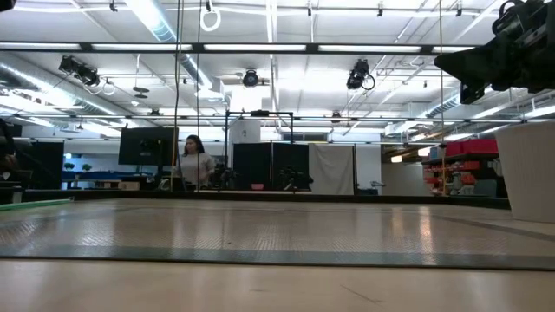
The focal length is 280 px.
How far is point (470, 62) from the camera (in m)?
0.385
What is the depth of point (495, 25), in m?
0.423
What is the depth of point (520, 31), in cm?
38.2
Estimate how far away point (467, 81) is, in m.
0.408
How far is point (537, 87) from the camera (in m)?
0.388
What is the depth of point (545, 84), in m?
0.378
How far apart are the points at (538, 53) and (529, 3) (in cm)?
11.7
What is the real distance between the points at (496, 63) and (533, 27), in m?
0.069
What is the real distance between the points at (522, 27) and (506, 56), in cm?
6.0
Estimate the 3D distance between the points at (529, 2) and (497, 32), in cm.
5.4
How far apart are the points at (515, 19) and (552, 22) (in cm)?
9.6
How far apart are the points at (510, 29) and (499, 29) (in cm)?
2.0
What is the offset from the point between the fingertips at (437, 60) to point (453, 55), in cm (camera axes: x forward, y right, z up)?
-1.2, 1.6, 0.3
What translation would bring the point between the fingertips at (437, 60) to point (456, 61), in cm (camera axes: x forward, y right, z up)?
-1.5, 1.8, -0.7
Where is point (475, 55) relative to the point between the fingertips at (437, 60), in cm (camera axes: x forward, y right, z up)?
-2.0, 4.1, -0.1
